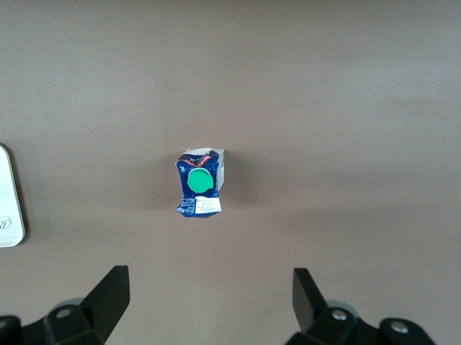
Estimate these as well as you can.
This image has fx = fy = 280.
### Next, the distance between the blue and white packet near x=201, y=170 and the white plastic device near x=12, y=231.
48.0 cm

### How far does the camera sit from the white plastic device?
57.4 cm

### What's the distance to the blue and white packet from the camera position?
37.0 cm

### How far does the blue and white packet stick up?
19.2 cm

